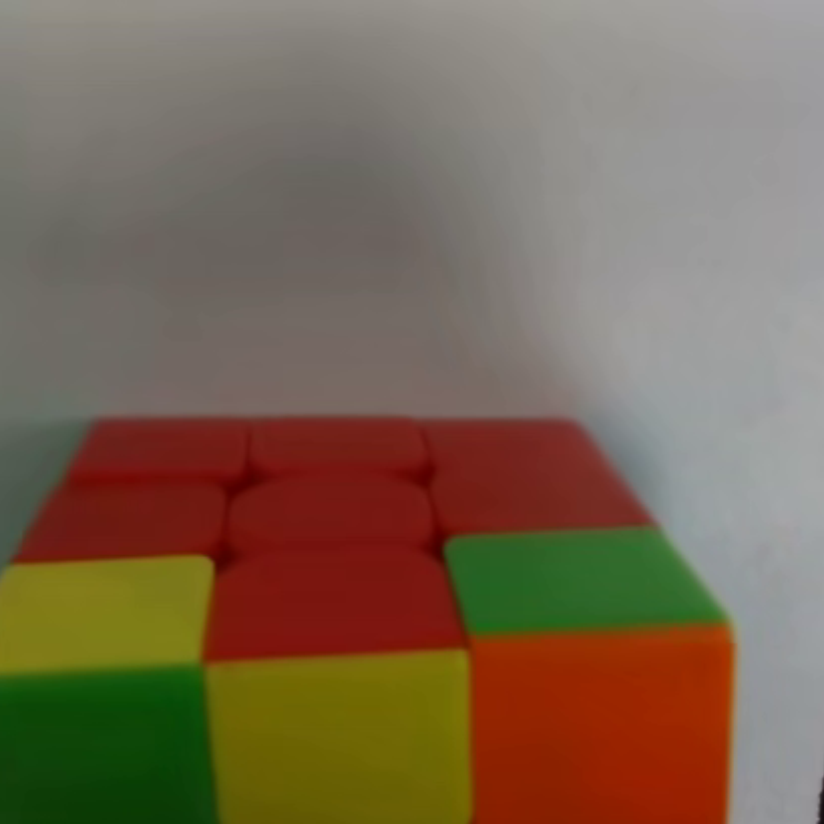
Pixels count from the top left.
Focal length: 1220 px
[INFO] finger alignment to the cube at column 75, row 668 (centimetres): 1.9 to the left, 2.9 up
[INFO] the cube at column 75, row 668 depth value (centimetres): 8.3
